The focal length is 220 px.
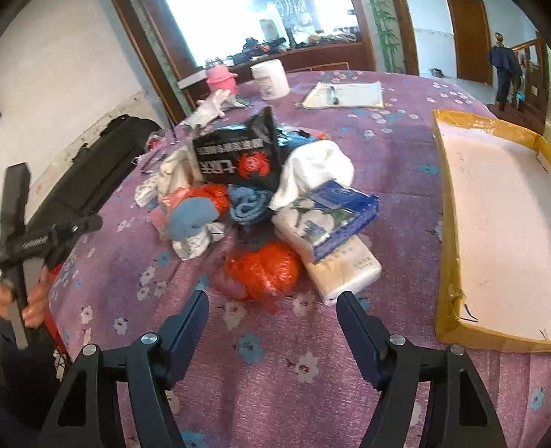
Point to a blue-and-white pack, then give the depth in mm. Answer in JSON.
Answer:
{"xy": [333, 216], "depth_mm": 156}

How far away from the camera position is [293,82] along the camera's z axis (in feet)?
1.83

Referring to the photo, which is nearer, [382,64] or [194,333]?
[194,333]

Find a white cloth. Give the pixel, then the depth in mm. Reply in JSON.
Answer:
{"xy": [319, 168], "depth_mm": 193}

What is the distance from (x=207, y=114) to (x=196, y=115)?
1.25 inches

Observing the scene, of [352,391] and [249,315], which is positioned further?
[249,315]

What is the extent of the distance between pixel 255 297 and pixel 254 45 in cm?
141.9

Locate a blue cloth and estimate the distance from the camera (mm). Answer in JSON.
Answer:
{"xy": [246, 205], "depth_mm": 195}

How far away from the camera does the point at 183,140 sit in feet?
1.63

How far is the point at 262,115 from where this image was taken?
16.5cm

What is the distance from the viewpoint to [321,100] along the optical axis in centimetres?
41.4

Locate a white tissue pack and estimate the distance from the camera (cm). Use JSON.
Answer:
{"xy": [344, 274], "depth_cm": 14.8}

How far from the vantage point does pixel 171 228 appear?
19.1cm

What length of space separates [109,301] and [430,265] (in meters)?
0.36

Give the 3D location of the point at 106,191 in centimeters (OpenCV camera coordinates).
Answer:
(-102.3, -21.3, 106.6)

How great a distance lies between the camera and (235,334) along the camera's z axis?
161 millimetres

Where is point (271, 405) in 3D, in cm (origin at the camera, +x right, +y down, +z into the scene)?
(-0.2, 12.4, 11.6)

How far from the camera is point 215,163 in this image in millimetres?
196

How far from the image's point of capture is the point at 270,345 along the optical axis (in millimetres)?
149

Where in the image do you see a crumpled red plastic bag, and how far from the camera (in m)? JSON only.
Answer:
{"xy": [264, 271], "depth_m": 0.159}

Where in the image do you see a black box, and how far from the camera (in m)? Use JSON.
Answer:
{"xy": [239, 154], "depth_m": 0.180}

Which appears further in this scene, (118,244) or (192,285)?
(118,244)

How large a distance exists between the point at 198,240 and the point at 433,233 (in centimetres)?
22.5
